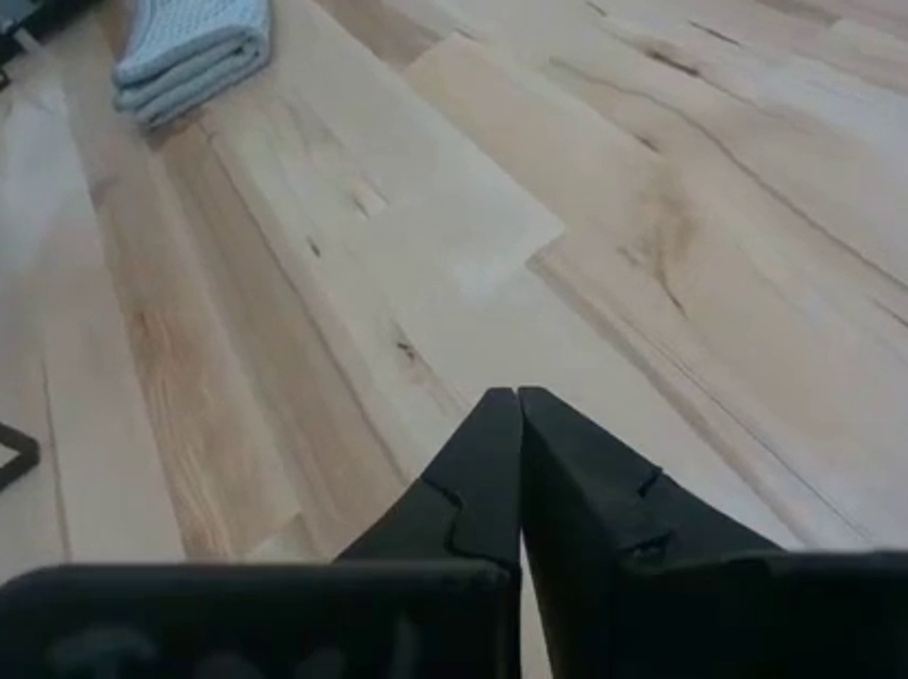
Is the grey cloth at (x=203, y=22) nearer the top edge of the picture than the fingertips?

yes

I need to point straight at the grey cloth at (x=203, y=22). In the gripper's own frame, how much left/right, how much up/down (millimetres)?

left 162 millimetres, up 59 millimetres

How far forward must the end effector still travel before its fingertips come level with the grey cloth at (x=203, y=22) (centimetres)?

37.7 centimetres

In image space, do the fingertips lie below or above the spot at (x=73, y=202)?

below

